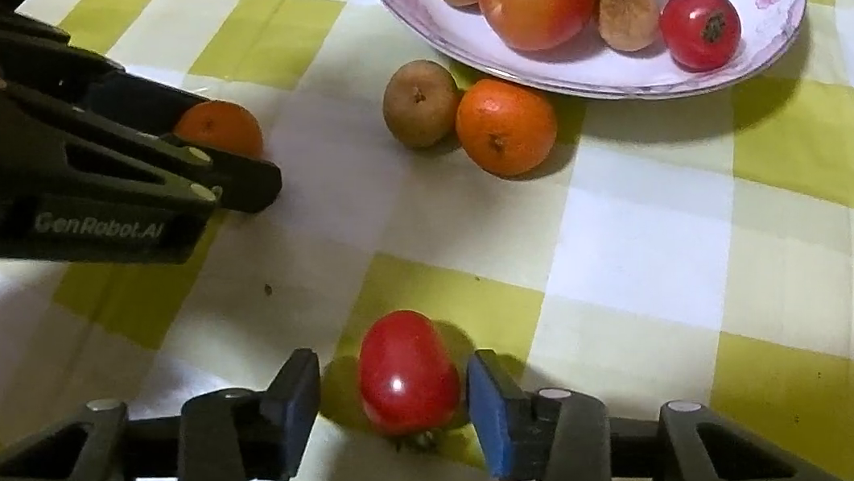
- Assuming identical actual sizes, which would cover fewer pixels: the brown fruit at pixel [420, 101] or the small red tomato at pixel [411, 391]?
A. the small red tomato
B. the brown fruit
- B
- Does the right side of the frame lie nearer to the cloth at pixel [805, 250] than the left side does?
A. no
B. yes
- B
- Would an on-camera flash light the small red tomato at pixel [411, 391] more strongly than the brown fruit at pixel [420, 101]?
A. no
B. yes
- B
